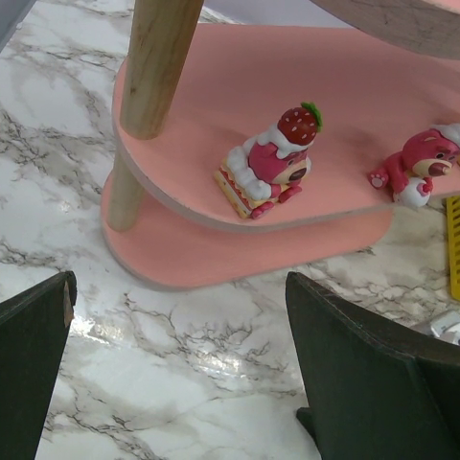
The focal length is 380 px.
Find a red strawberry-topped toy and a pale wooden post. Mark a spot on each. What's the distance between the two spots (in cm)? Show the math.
Red strawberry-topped toy: pixel (262, 172), depth: about 21.7 cm
Pale wooden post: pixel (164, 23), depth: about 16.8 cm
Difference across the image: about 8.0 cm
Depth difference = 21.7 - 16.8 = 4.9 cm
Distance = sqrt(difference across the image^2 + depth difference^2) = sqrt(8.0^2 + 4.9^2) = 9.4 cm
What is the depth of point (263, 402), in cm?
40.1
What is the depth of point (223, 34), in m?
0.304
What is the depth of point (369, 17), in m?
0.105
